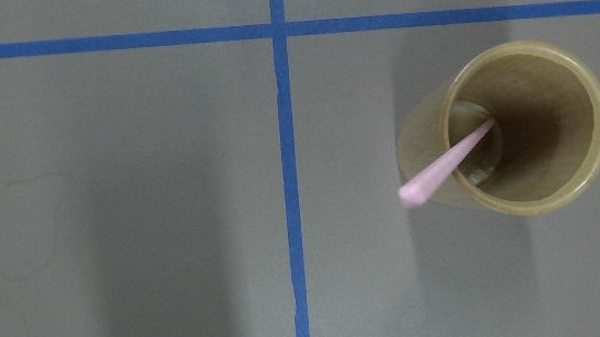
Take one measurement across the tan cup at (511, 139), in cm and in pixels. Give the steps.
Real span ~ 7.8 cm
Edge pixels: (458, 74), (564, 205)
Apparent span = sqrt((564 - 458)**2 + (205 - 74)**2) = 169 px
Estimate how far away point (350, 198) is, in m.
0.359
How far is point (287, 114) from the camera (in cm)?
35.7
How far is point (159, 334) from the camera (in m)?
0.358
